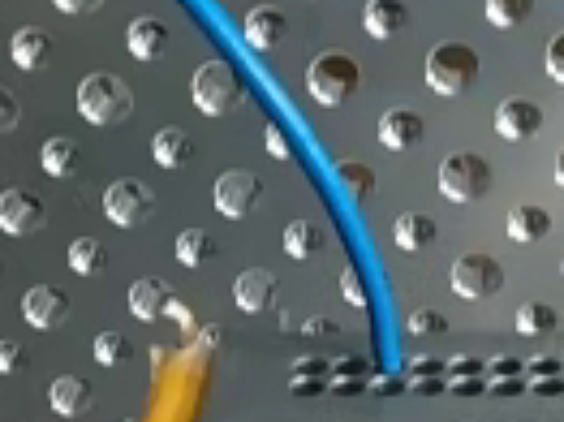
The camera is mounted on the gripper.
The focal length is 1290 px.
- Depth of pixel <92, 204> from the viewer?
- Around 23.6 centimeters.
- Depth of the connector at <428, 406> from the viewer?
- Around 12.4 centimeters.
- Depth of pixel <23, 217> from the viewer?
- Around 24.2 centimeters.
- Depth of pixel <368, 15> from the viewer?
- Around 21.3 centimeters.
